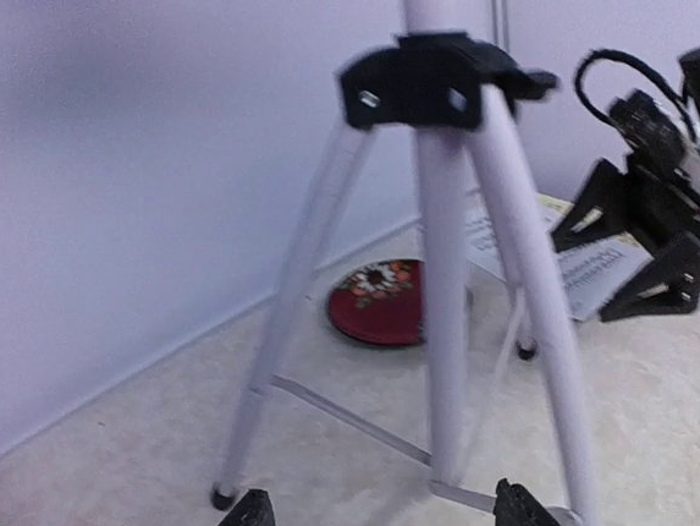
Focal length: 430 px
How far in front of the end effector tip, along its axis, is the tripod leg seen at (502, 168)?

0.065 meters

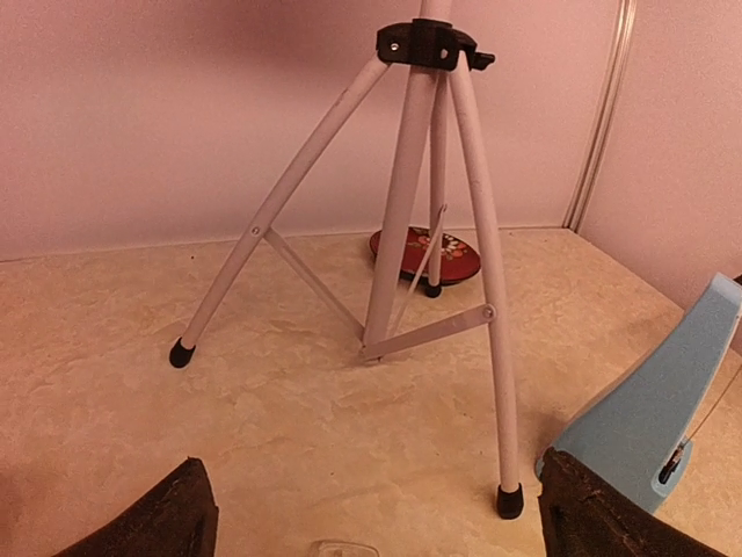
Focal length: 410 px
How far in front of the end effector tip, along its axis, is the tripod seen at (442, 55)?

0.188 meters

